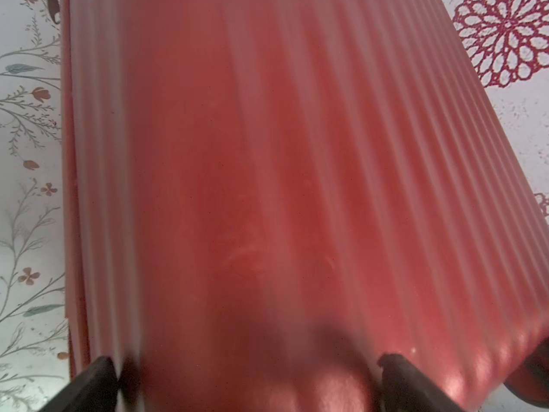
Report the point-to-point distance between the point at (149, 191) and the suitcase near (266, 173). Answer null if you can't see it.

4 centimetres

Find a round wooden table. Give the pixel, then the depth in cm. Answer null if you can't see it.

null

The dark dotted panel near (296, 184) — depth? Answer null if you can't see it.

null

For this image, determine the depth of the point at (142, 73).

9 centimetres

